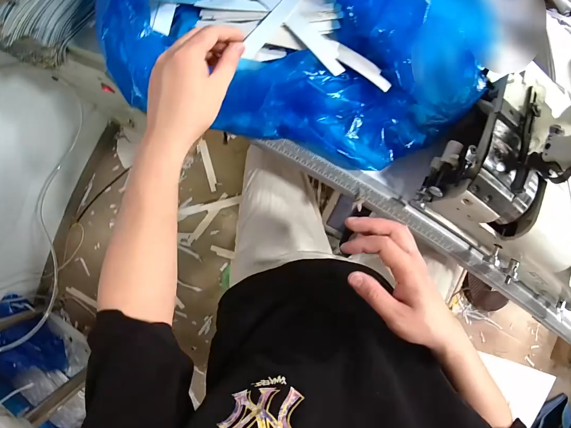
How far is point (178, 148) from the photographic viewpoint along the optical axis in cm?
30.2

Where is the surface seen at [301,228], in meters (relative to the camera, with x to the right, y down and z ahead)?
(0.030, 0.026, 0.587)

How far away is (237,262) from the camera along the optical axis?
1.829 ft

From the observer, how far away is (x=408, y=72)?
412 millimetres

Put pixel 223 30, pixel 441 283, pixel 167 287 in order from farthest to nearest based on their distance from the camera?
pixel 441 283
pixel 167 287
pixel 223 30

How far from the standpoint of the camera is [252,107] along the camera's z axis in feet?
1.463

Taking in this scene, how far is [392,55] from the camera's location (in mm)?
410

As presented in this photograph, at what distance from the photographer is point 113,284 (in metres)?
0.293

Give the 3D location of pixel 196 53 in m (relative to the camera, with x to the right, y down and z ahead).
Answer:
(-0.084, -0.156, 0.273)

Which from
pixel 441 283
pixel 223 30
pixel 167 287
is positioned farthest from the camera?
pixel 441 283

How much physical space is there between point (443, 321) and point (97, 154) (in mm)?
1240

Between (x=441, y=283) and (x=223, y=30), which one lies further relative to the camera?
(x=441, y=283)

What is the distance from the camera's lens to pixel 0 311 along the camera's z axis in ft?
2.433

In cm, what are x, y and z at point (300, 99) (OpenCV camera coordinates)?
(2.1, -16.1, 43.3)

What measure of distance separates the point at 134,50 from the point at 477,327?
1.548 metres

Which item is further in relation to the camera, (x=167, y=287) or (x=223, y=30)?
(x=167, y=287)

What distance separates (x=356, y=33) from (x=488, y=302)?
1.136 m

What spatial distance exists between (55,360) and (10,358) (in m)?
0.201

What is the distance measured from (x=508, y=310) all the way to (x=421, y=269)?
141.6cm

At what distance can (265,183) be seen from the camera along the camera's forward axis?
0.590 meters

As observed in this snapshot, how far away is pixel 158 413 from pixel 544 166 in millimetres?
490

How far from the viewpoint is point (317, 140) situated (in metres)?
0.462
